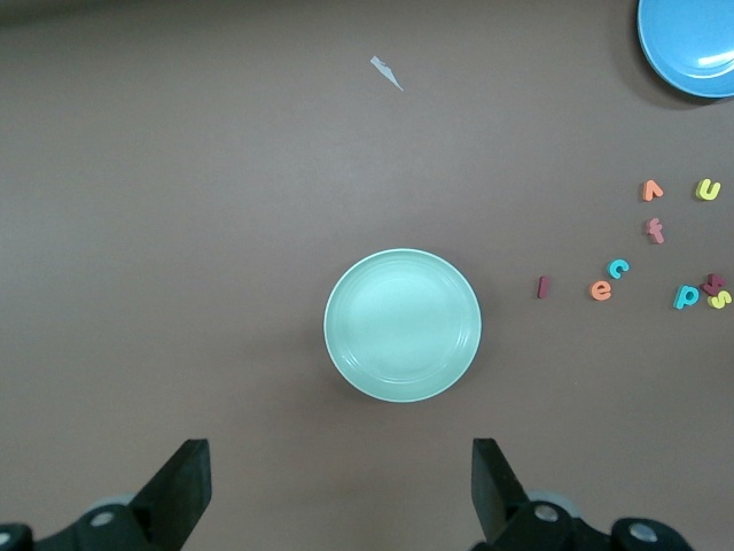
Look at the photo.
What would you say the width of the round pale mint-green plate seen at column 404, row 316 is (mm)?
Best guess: 197 millimetres.
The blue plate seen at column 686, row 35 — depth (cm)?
It's roughly 53.6 centimetres from the lens.
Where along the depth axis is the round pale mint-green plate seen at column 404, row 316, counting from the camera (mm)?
Approximately 576 millimetres.
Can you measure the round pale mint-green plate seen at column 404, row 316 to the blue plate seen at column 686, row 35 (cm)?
Close to 48.6 centimetres.
